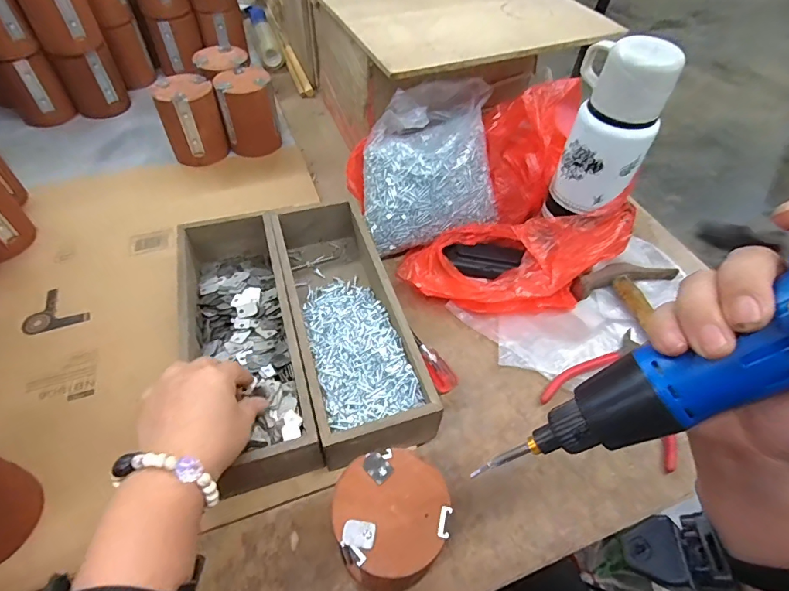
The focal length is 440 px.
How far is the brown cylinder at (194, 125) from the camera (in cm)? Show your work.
Endpoints: (176, 74), (206, 165)
Physical size ≈ 13.5 cm
Apparent size = √((206 - 176)² + (165 - 74)²) = 96 px
Distance from the camera = focal length × physical size / apparent size = 440 × 13.5 / 96 = 61.9 cm
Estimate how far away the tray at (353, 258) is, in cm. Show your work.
Endpoints: (330, 203), (387, 447)
Physical size ≈ 25.4 cm
Apparent size = √((387 - 330)² + (447 - 203)²) = 251 px
Distance from the camera = focal length × physical size / apparent size = 440 × 25.4 / 251 = 44.5 cm
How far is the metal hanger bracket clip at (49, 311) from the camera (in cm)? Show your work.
Endpoints: (21, 329), (88, 312)
Physical size ≈ 7.8 cm
Apparent size = √((88 - 21)² + (329 - 312)²) = 69 px
Distance from the camera = focal length × physical size / apparent size = 440 × 7.8 / 69 = 49.7 cm
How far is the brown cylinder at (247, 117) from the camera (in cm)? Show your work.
Endpoints: (238, 68), (261, 156)
Physical size ≈ 13.5 cm
Apparent size = √((261 - 238)² + (156 - 68)²) = 91 px
Distance from the camera = focal length × physical size / apparent size = 440 × 13.5 / 91 = 65.3 cm
